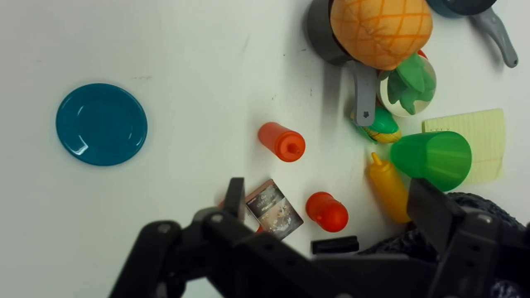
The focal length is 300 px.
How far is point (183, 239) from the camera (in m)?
0.11
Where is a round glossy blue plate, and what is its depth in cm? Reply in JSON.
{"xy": [101, 124], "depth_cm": 36.4}
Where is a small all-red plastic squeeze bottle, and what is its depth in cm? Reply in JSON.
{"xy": [281, 142], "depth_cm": 31.7}
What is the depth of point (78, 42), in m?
0.35
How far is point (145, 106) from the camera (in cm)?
37.5
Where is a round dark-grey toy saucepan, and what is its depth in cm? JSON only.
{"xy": [321, 39], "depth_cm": 37.7}
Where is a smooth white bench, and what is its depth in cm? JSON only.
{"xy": [199, 53], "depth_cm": 37.8}
